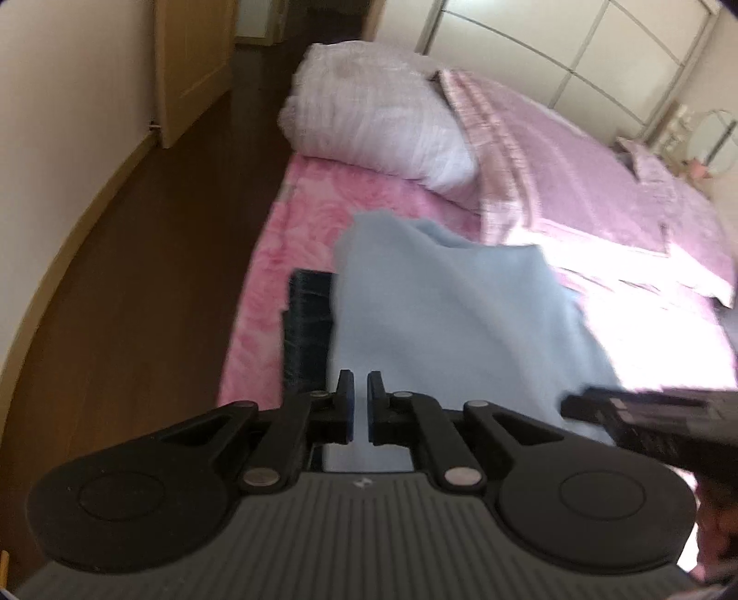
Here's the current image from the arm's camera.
1. What distance separates the light blue garment at (x=452, y=323) from the camera? A rough figure will do.
In camera coordinates, the light blue garment at (x=452, y=323) has a depth of 23 centimeters.
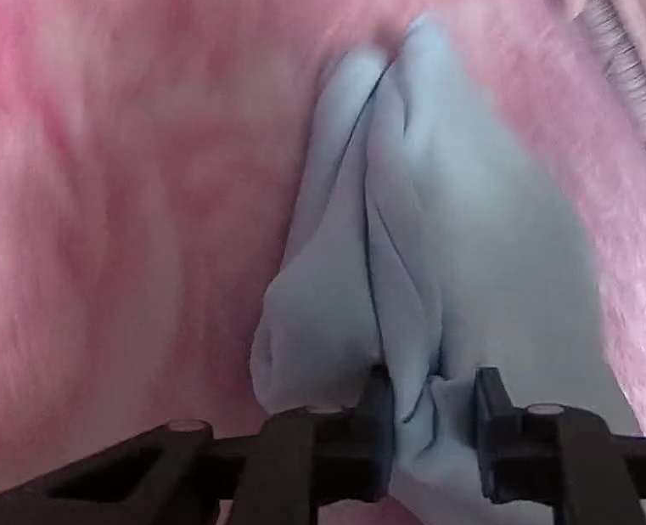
2. What distance separates the pink bed at (x=26, y=24) from the camera? A rough figure will do.
In camera coordinates, the pink bed at (x=26, y=24) has a depth of 13 centimeters.
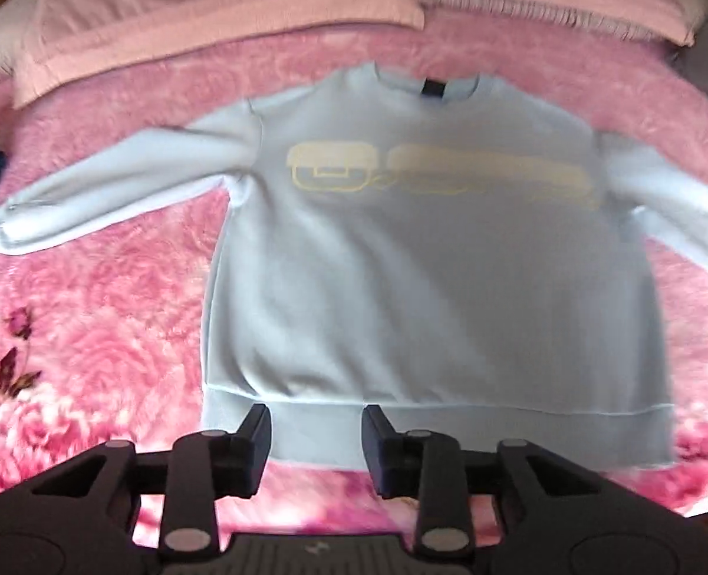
3. What distance separates the spot at (x=249, y=92) from the camera? A rough figure will do.
In camera coordinates, the spot at (x=249, y=92) has a depth of 60 centimeters.
